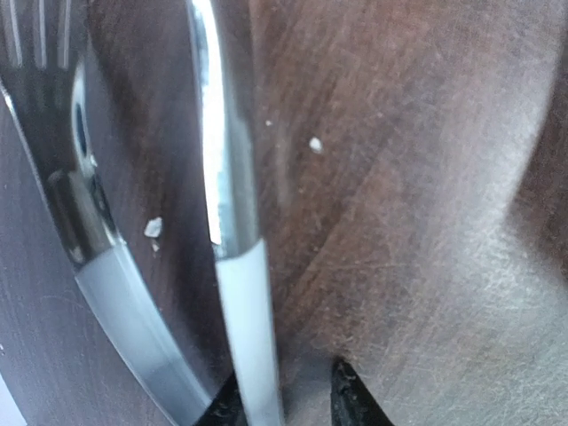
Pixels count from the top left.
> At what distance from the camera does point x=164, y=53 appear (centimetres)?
7.0cm.
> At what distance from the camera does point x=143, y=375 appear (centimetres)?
11.0cm.
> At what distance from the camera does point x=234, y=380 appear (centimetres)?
7.8cm.
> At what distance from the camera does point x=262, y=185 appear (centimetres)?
7.8cm.
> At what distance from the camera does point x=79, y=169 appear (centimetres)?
8.3cm.
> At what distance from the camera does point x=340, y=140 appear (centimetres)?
7.2cm.
